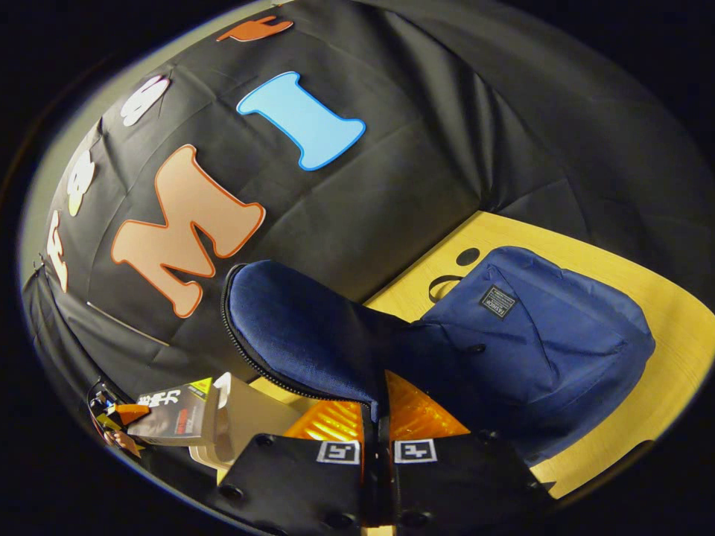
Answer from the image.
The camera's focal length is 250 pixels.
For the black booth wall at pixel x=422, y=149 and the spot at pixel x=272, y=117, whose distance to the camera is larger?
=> the black booth wall at pixel x=422, y=149
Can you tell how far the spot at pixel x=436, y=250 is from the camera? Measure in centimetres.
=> 59.9 cm
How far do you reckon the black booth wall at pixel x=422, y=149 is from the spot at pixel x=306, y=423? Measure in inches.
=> 24.1 in
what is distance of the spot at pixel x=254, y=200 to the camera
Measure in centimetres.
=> 47.6 cm
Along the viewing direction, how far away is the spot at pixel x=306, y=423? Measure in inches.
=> 3.2 in
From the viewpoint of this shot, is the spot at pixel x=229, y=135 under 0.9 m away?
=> yes
